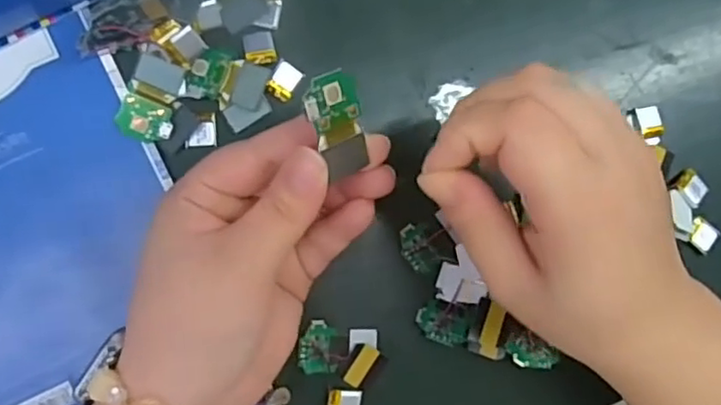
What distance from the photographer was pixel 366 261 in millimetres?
321

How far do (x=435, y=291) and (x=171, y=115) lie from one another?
15.5cm

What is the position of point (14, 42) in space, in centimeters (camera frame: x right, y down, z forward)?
(-16.0, -7.4, 29.5)

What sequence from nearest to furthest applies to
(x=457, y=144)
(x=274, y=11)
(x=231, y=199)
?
1. (x=457, y=144)
2. (x=231, y=199)
3. (x=274, y=11)

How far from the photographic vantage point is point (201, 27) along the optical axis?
30.6 cm

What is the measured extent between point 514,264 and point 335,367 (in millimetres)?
126

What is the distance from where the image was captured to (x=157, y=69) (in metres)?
0.298

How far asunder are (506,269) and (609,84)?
0.159m

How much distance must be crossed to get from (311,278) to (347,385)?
2.63 inches

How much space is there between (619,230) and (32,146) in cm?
25.4

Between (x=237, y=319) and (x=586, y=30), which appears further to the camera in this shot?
(x=586, y=30)

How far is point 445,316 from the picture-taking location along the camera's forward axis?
1.047 ft

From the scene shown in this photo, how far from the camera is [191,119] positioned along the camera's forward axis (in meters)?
0.306

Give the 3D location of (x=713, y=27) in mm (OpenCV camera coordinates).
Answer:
(191, -95, 347)

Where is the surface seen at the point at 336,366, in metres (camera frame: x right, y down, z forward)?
(-0.012, 0.081, 0.318)

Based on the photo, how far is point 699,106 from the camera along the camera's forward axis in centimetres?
34.3

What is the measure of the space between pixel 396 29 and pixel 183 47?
0.346 feet

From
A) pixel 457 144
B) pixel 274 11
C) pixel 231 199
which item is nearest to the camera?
pixel 457 144

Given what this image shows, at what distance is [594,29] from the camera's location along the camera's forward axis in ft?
1.108

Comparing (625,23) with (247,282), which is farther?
(625,23)

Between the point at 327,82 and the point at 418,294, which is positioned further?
the point at 418,294

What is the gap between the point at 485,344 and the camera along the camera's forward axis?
0.316 metres

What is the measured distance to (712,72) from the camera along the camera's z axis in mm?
344
